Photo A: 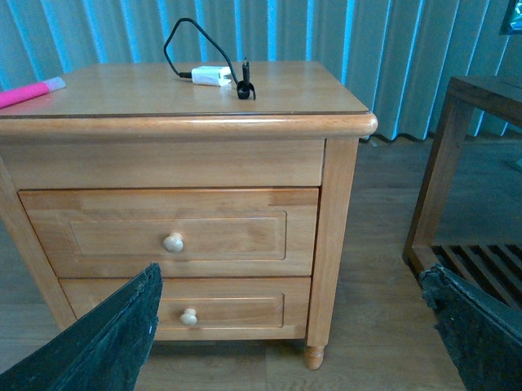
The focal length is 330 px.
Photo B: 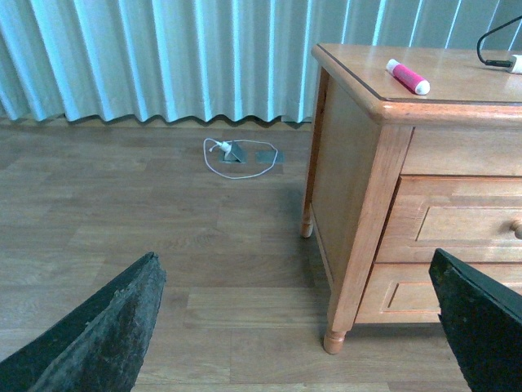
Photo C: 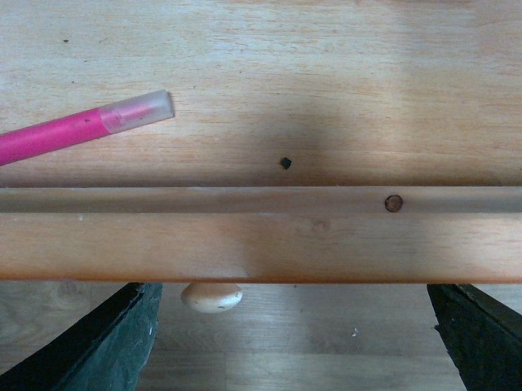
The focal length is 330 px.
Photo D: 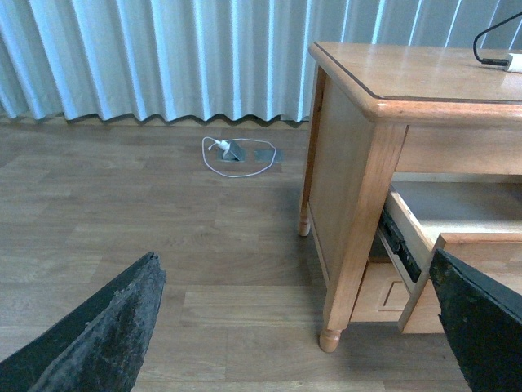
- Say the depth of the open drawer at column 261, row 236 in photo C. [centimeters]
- Maybe 6.7 cm.
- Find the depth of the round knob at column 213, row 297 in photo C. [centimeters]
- It's 12.3 cm away.
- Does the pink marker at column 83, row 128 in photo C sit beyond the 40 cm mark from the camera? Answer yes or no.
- no
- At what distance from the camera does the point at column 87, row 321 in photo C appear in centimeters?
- Looks like 7.2 cm.
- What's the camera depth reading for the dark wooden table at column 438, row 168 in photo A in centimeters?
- 70.1 cm.
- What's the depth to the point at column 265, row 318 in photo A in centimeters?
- Close to 52.5 cm.
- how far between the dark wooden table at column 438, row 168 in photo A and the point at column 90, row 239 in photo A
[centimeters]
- Best guess: 68.0 cm.
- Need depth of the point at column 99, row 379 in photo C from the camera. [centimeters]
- Looks like 6.8 cm.
